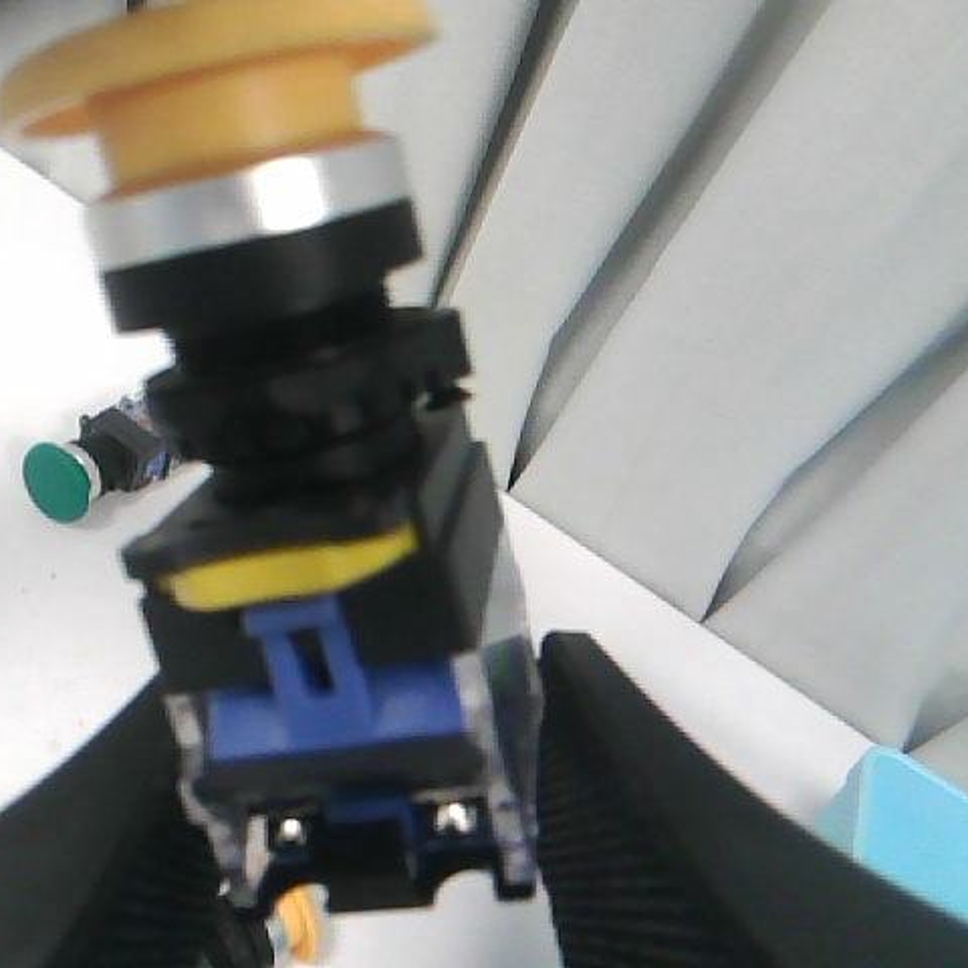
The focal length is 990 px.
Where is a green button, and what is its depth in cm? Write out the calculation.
Location: (57, 478)
Edge pixels: (29, 453), (86, 510)
Size in pixels = √((86 - 29)² + (510 - 453)²) = 81 px
Physical size ≈ 3.6 cm
Depth = focal length × physical size / size in pixels = 990 × 3.6 / 81 = 44.0 cm
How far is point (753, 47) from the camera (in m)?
0.390
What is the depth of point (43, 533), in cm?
45.1
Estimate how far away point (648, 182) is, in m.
0.427
